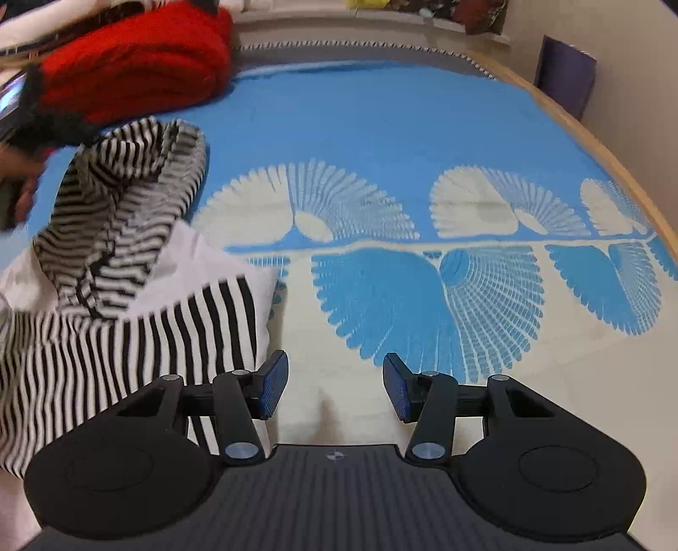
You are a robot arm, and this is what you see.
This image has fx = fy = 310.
Of the blue bedspread at <382, 119> and point <600, 291>, the shallower in depth is point <600, 291>.
The blue bedspread at <382, 119> and point <484, 123> are 22.7 centimetres apart.
As far as I can tell, the striped garment at <127, 271> is 30.2 centimetres from the camera.
